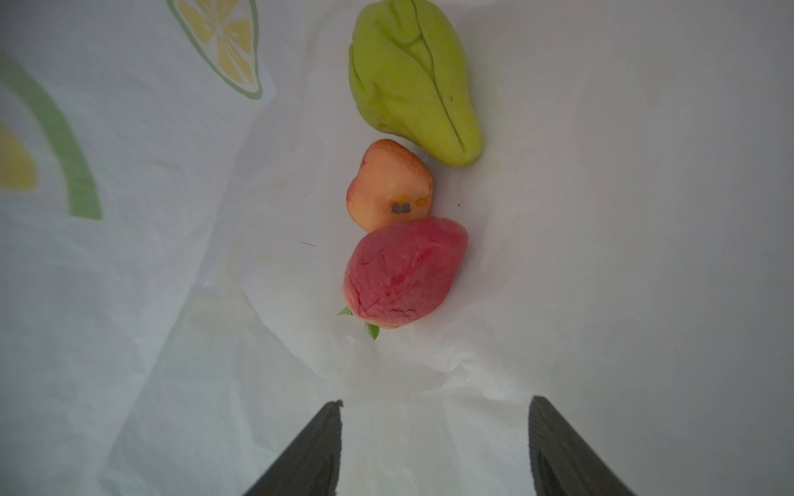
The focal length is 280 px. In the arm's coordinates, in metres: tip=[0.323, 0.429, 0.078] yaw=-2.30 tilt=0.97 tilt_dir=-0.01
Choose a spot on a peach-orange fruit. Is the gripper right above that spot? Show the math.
Peach-orange fruit: pixel (389, 184)
Going straight down, the gripper lands at: (489, 374)
Gap right in the picture ≈ -0.032 m
Gap up in the picture ≈ 0.092 m
Picture right, in the arm's axes = (cos(yaw), sin(yaw)) = (cos(-2.30), sin(-2.30)) = (-0.666, -0.746)
Picture up, in the arm's axes = (-sin(yaw), cos(yaw)) = (0.746, -0.666)
Move = gap right × picture right + gap up × picture up = -0.032 × (-0.666, -0.746) + 0.092 × (0.746, -0.666) = (0.090, -0.037) m
Target = tip + move = (0.323, 0.429) + (0.090, -0.037) = (0.413, 0.392) m
Length of the move = √(0.090² + (-0.037)²) = 0.097 m
Lined up (within 0.02 m)? 0.097 ≥ 0.02, so no
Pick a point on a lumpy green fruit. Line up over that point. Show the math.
Lumpy green fruit: pixel (412, 82)
Going straight down, the gripper lands at: (489, 374)
Gap right in the picture ≈ -0.010 m
Gap up in the picture ≈ 0.137 m
Picture right, in the arm's axes = (cos(yaw), sin(yaw)) = (cos(-2.30), sin(-2.30)) = (-0.666, -0.746)
Picture up, in the arm's axes = (-sin(yaw), cos(yaw)) = (0.746, -0.666)
Move = gap right × picture right + gap up × picture up = -0.010 × (-0.666, -0.746) + 0.137 × (0.746, -0.666) = (0.109, -0.084) m
Target = tip + move = (0.323, 0.429) + (0.109, -0.084) = (0.432, 0.345) m
Length of the move = √(0.109² + (-0.084)²) = 0.138 m
Already lined up (within 0.02 m)? 0.138 ≥ 0.02, so no
